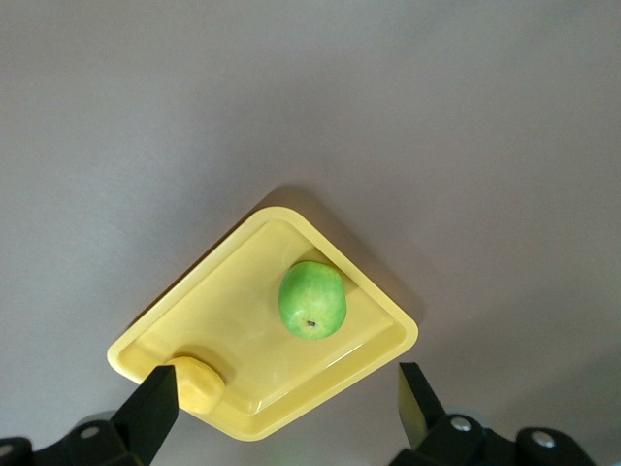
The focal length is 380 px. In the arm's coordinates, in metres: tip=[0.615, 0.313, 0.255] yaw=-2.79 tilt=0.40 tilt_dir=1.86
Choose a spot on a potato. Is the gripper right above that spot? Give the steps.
Potato: pixel (200, 383)
Spot straight below the gripper: (305, 171)
Gap right in the image ~ -0.141 m
Gap up in the image ~ -0.281 m
Image right, in the arm's axes = (cos(yaw), sin(yaw)) = (cos(-2.79), sin(-2.79)) = (-0.939, -0.344)
Image up, in the arm's axes = (-sin(yaw), cos(yaw)) = (0.344, -0.939)
Move = gap right * image right + gap up * image up = -0.141 * (-0.939, -0.344) + (-0.281) * (0.344, -0.939) = (0.036, 0.312) m
Target = tip + move = (0.615, 0.313) + (0.036, 0.312) = (0.651, 0.625) m
Distance to move = sqrt(0.036**2 + 0.312**2) = 0.314 m
Lined up (within 0.02 m)? 0.314 >= 0.02, so no
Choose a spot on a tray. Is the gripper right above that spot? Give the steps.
Tray: pixel (233, 311)
Spot straight below the gripper: (305, 171)
Gap right in the image ~ -0.094 m
Gap up in the image ~ -0.183 m
Image right, in the arm's axes = (cos(yaw), sin(yaw)) = (cos(-2.79), sin(-2.79)) = (-0.939, -0.344)
Image up, in the arm's axes = (-sin(yaw), cos(yaw)) = (0.344, -0.939)
Move = gap right * image right + gap up * image up = -0.094 * (-0.939, -0.344) + (-0.183) * (0.344, -0.939) = (0.025, 0.204) m
Target = tip + move = (0.615, 0.313) + (0.025, 0.204) = (0.640, 0.517) m
Distance to move = sqrt(0.025**2 + 0.204**2) = 0.206 m
Lined up (within 0.02 m)? 0.206 >= 0.02, so no
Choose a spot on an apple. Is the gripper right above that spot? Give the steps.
Apple: pixel (312, 299)
Spot straight below the gripper: (305, 171)
Gap right in the image ~ 0.008 m
Gap up in the image ~ -0.115 m
Image right, in the arm's axes = (cos(yaw), sin(yaw)) = (cos(-2.79), sin(-2.79)) = (-0.939, -0.344)
Image up, in the arm's axes = (-sin(yaw), cos(yaw)) = (0.344, -0.939)
Move = gap right * image right + gap up * image up = 0.008 * (-0.939, -0.344) + (-0.115) * (0.344, -0.939) = (-0.047, 0.105) m
Target = tip + move = (0.615, 0.313) + (-0.047, 0.105) = (0.568, 0.418) m
Distance to move = sqrt((-0.047)**2 + 0.105**2) = 0.115 m
Lined up (within 0.02 m)? 0.115 >= 0.02, so no
